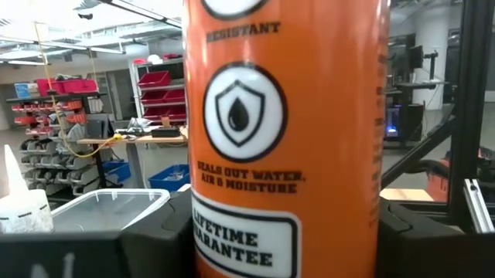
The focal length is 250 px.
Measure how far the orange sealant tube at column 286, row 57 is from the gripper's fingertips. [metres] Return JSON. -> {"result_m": 0.070}
